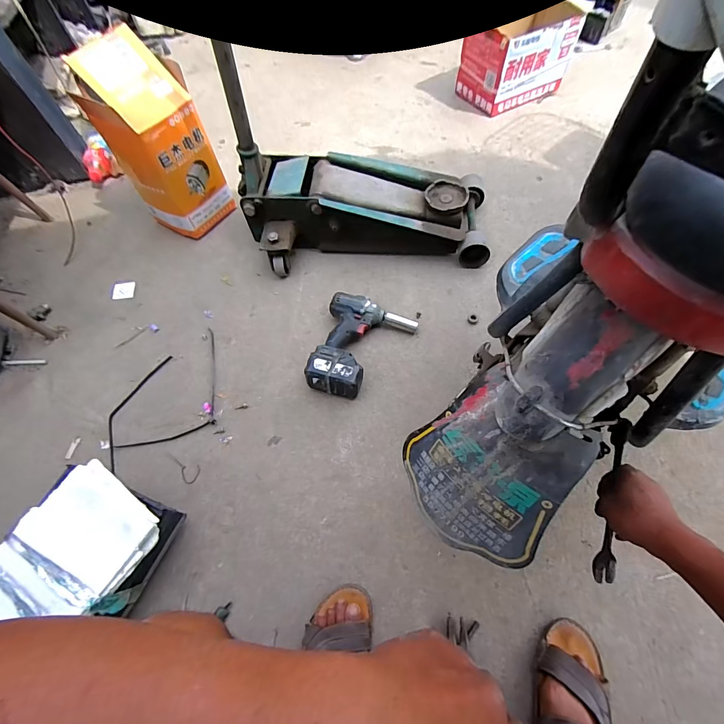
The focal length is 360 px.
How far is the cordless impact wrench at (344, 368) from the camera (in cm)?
77.9
